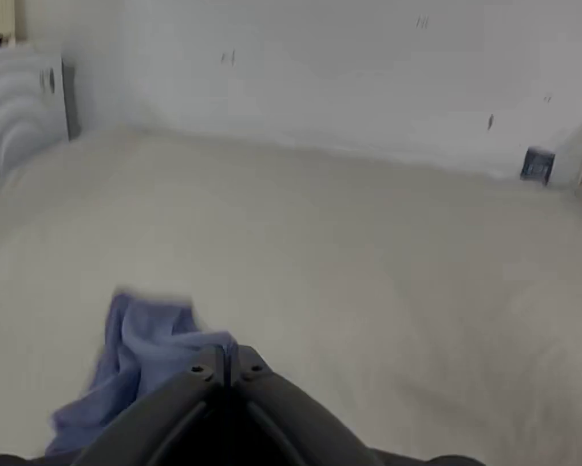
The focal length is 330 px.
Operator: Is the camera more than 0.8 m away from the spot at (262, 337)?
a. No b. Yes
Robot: a
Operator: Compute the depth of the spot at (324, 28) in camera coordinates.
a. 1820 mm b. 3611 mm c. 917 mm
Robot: c
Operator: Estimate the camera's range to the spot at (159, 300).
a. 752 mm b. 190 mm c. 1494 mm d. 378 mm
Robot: d
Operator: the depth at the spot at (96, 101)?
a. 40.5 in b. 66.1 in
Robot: a
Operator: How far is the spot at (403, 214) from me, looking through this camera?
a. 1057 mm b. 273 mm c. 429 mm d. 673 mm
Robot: d
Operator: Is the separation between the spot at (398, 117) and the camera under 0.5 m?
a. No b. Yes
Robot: a
